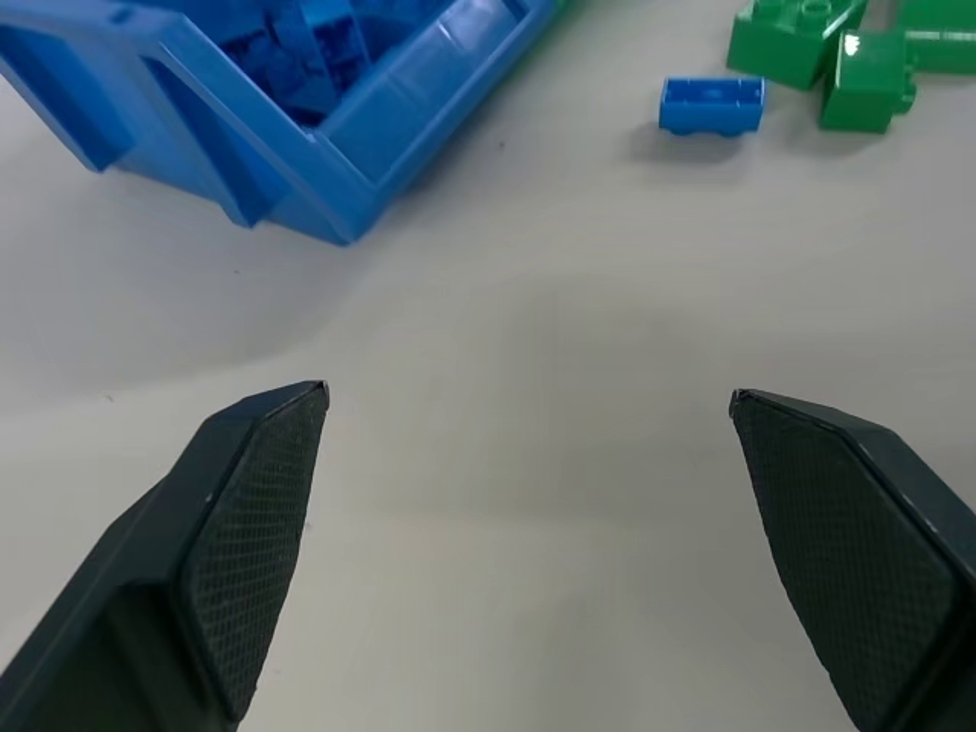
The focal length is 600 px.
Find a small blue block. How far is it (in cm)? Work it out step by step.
Position in the image: (726, 107)
Edge pixels: (661, 107), (763, 107)
Apparent size = 763 - 661 = 102 px
Physical size ~ 3.2 cm
Distance = focal length * physical size / apparent size = 600 * 3.2 / 102 = 18.8 cm
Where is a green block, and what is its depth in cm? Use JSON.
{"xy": [870, 87], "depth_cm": 18.7}
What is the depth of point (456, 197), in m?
0.216
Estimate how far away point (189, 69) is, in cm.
15.8
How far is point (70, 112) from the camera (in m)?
0.235
